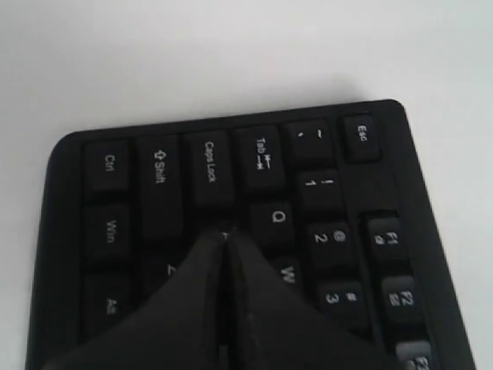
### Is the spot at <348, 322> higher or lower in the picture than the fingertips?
The spot at <348, 322> is lower in the picture.

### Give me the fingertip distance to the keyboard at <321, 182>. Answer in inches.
The fingertips are 2.2 in from the keyboard.

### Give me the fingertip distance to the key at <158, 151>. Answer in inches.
The fingertips are 2.3 in from the key at <158, 151>.

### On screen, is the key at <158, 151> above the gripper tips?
Yes.

